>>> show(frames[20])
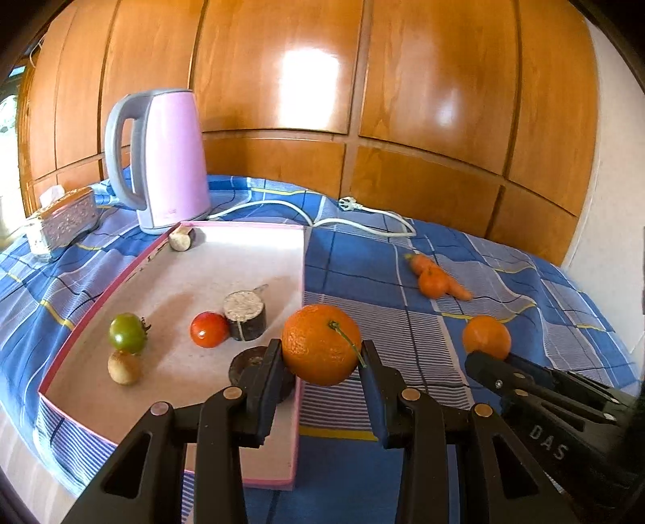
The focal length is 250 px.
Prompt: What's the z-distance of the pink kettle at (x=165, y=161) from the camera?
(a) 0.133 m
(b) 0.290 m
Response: b

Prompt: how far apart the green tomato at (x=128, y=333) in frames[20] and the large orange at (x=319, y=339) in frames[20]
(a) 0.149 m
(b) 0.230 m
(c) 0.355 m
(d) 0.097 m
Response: a

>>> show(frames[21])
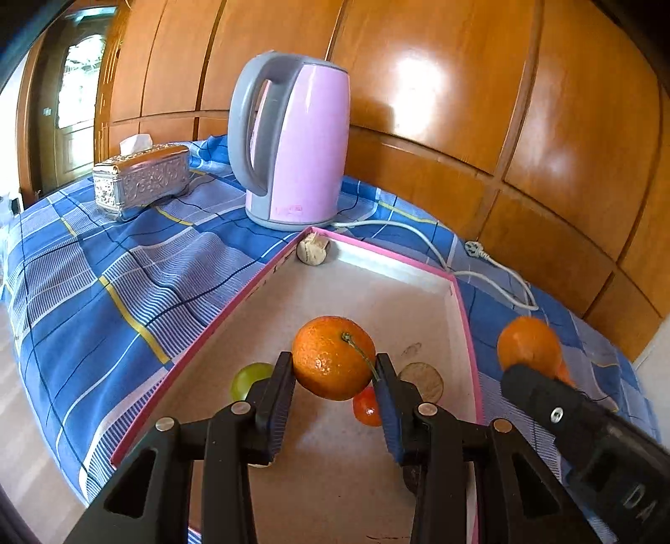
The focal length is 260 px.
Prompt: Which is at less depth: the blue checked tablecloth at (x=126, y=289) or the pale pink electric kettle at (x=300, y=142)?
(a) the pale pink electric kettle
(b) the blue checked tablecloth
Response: b

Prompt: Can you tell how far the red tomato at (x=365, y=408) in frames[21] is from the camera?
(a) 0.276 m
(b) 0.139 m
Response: b

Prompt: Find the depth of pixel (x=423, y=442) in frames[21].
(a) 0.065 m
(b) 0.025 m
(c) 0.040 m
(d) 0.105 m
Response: a

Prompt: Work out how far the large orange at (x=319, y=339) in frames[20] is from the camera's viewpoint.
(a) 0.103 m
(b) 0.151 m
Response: a

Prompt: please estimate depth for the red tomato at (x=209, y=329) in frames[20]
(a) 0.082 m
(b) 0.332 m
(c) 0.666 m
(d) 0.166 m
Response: d

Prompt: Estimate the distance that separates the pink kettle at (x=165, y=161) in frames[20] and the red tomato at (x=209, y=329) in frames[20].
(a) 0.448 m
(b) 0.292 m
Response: b

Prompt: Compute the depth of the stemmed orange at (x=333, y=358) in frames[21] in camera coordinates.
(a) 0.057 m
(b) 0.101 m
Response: b

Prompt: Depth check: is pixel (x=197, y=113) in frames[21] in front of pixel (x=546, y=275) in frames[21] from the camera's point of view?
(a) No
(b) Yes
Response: a

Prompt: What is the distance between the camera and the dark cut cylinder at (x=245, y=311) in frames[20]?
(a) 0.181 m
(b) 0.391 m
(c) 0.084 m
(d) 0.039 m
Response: a

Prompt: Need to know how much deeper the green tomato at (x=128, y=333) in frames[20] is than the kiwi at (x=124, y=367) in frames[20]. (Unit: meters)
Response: 0.021 m

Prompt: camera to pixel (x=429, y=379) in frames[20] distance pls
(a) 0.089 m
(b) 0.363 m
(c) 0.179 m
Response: c

